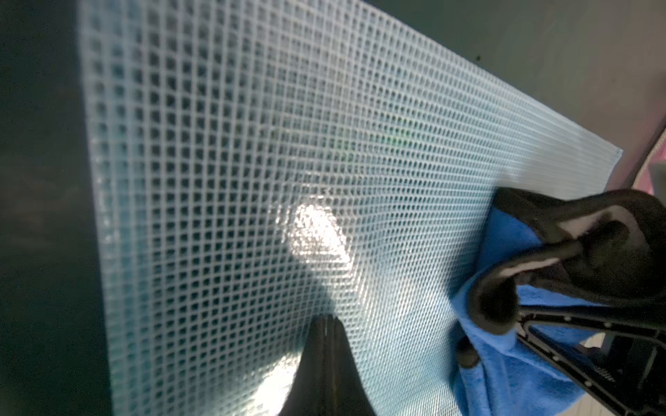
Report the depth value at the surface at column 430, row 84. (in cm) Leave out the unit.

8.3

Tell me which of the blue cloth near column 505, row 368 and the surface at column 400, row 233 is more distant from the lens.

blue cloth near column 505, row 368

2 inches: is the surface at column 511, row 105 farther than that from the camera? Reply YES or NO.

YES

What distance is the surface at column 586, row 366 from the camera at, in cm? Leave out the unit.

12.4

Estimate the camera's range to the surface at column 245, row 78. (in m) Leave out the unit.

0.056

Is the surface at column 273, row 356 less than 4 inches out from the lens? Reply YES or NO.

YES

